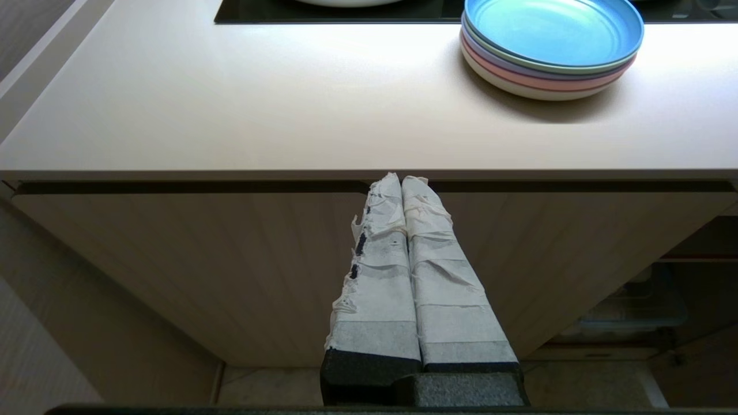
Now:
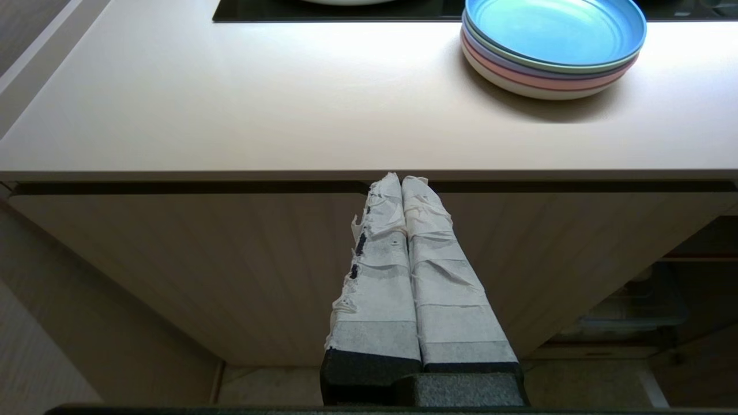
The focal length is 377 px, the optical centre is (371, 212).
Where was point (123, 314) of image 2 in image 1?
[124, 314]
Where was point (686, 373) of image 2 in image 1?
[686, 374]
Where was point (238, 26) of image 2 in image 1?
[240, 28]
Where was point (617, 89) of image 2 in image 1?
[615, 89]
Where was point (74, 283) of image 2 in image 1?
[75, 283]
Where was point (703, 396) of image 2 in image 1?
[703, 397]
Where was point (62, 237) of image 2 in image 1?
[64, 236]
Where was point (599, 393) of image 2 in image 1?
[599, 394]
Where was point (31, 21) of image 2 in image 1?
[34, 23]
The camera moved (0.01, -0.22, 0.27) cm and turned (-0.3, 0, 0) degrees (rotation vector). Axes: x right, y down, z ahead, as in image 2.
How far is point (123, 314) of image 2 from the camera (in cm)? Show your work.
Match in image 1: (124, 314)
Lens distortion: small
Without the rotation = (124, 314) rotated by (0.3, 0, 0) degrees = (124, 312)
Parallax in y = 312 − 314 = -2 px, too small to triangulate
Depth by eye ≈ 71.3 cm
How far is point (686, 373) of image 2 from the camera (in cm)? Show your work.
Match in image 1: (686, 374)
Lens distortion: small
Without the rotation = (686, 374) rotated by (0.3, 0, 0) degrees = (685, 372)
Parallax in x = 685 − 686 = -1 px, too small to triangulate
Depth by eye ≈ 99.6 cm
